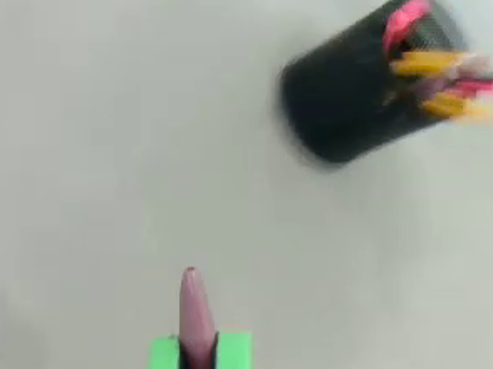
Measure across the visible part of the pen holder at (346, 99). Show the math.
Actual span ≈ 7.3 cm
Edges: (344, 30), (409, 132)
Span in the image = sqrt((409 - 344)^2 + (132 - 30)^2) = 121 px
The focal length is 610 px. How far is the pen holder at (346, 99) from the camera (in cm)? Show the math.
Distance from the camera = focal length * actual span / span in the image = 610 * 7.3 / 121 = 36.8 cm
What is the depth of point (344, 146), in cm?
38.5
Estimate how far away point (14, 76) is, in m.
0.302
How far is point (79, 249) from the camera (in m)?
0.302
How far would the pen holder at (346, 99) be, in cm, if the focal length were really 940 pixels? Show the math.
Distance from the camera = focal length * actual span / span in the image = 940 * 7.3 / 121 = 56.7 cm
